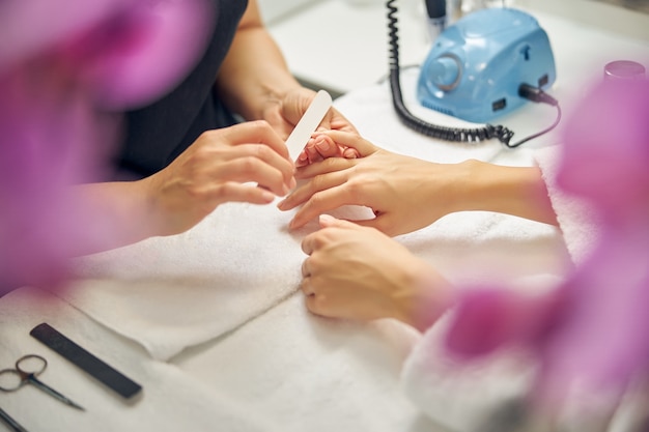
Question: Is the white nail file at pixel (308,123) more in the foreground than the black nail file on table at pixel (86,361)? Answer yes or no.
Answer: No.

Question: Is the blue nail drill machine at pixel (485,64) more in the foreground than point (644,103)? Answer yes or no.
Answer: No.

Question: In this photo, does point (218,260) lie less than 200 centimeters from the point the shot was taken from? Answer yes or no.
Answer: Yes.

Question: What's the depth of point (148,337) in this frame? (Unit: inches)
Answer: Approximately 40.7 inches.

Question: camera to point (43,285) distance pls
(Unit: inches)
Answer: 43.4 inches or so.

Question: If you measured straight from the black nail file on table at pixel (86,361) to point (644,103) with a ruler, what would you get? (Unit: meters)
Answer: My estimate is 0.550 meters.

